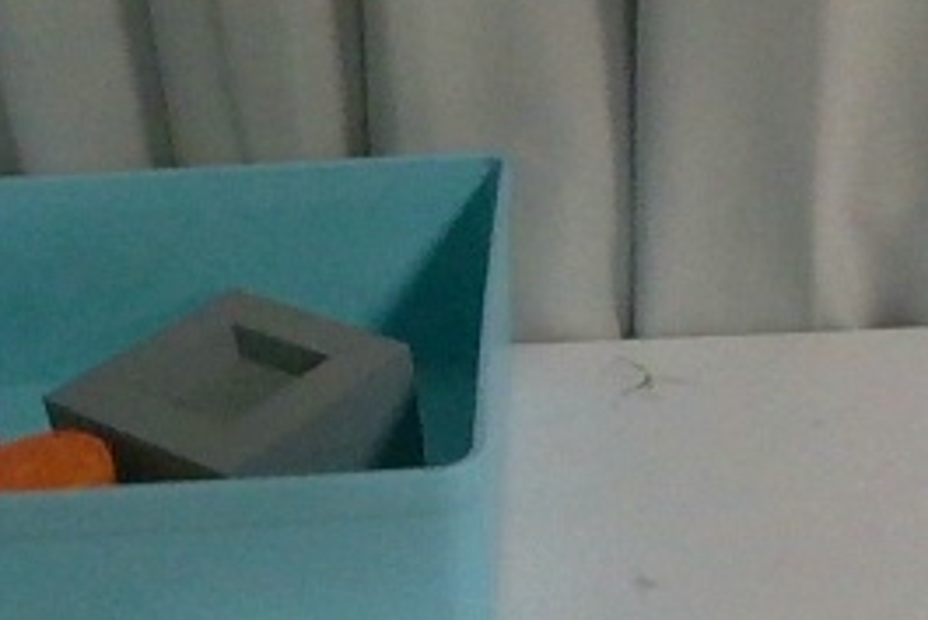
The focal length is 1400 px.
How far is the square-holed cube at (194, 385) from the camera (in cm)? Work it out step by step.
Real size ≈ 11.9 cm
Edge pixels: (57, 390), (410, 378)
Size in pixels = √((410 − 57)² + (390 − 378)²) = 353 px
Depth = focal length × real size / size in pixels = 1400 × 11.9 / 353 = 47.2 cm
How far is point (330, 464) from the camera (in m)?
0.47
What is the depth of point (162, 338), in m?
0.50
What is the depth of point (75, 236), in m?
0.59
